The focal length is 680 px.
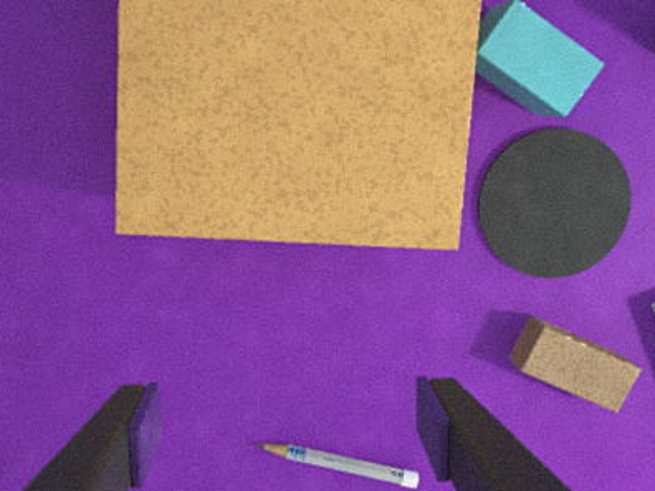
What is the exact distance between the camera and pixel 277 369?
0.467 m

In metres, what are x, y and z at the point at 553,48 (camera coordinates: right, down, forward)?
(0.127, -0.112, 0.387)

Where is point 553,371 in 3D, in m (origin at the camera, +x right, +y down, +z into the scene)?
(0.144, 0.080, 0.454)

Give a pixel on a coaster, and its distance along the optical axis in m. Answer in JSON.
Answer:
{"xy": [554, 202], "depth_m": 0.451}

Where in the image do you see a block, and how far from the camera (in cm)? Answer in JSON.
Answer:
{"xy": [533, 60], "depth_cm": 38.7}

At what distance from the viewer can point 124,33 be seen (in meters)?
0.326

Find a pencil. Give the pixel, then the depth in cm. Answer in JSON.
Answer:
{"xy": [344, 463], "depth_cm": 47.5}

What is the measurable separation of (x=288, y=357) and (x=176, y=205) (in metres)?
0.161

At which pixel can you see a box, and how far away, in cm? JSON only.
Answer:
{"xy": [296, 40], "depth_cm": 33.3}

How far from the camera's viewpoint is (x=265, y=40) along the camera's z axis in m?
0.332

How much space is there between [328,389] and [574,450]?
0.584 ft

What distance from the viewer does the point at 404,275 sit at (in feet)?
1.504

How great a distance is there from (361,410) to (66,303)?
213mm

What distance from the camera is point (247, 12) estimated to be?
0.328 metres

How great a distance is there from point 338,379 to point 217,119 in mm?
213

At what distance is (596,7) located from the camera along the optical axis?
42.9 centimetres

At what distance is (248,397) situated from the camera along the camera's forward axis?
1.541ft

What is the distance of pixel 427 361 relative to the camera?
0.473 metres
